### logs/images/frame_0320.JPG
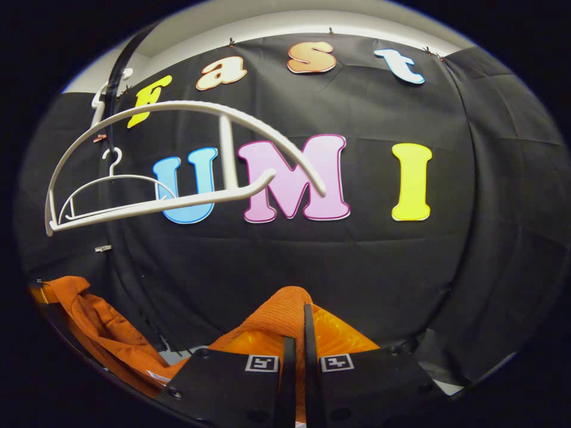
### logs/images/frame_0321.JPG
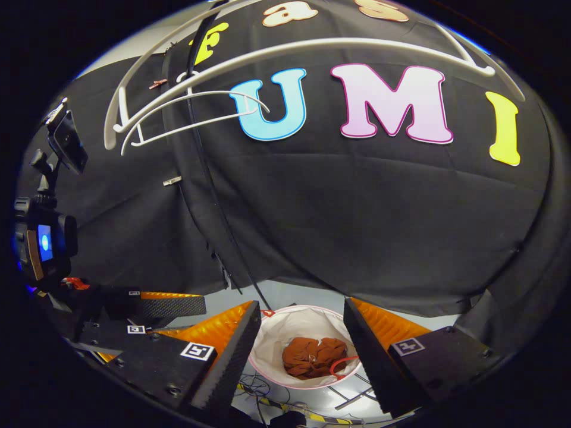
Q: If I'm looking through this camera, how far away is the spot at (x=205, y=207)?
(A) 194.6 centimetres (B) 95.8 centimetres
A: (B) 95.8 centimetres
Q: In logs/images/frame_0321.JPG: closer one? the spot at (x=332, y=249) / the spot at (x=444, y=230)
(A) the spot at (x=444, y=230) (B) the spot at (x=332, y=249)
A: (A) the spot at (x=444, y=230)
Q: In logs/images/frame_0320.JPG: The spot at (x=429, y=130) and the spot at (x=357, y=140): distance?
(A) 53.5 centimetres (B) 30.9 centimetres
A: (B) 30.9 centimetres
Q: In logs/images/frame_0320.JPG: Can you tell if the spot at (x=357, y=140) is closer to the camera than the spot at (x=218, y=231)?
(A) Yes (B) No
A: (A) Yes
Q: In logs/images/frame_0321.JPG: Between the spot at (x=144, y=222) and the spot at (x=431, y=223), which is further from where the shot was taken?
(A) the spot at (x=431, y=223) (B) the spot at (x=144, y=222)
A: (B) the spot at (x=144, y=222)
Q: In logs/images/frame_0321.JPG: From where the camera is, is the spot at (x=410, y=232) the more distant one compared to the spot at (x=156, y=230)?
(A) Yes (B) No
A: (B) No
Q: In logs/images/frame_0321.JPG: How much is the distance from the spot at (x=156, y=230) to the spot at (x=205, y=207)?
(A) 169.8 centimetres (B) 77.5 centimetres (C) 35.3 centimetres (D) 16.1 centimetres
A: (C) 35.3 centimetres
